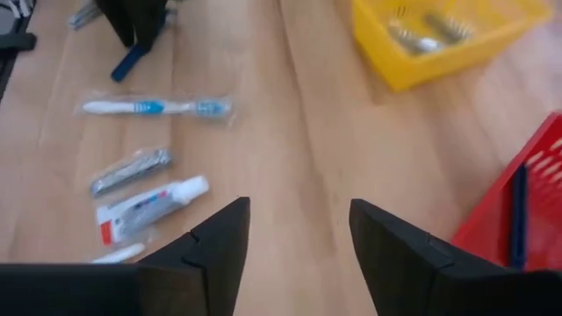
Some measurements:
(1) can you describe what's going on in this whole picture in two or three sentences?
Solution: a wooden-looking surface has a few small items laid out on the left, including a wrapped blue and white toothbrush and a small white tube with a red end. a yellow bin and a red bin sit on the right, and two dark gripper fingers show at the bottom. another dark shape is at the top left, near a small blue item.
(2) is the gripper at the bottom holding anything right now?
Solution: no, its fingers are open with nothing between them.
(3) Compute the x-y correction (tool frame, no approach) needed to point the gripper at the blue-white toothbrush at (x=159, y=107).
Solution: left by 13 cm; up by 0 cm
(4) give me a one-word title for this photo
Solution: toiletries
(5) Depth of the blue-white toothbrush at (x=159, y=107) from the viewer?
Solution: 29 cm
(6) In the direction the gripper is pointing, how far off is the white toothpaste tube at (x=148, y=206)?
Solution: 11 cm
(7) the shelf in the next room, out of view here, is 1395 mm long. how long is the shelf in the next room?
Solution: 1395 mm
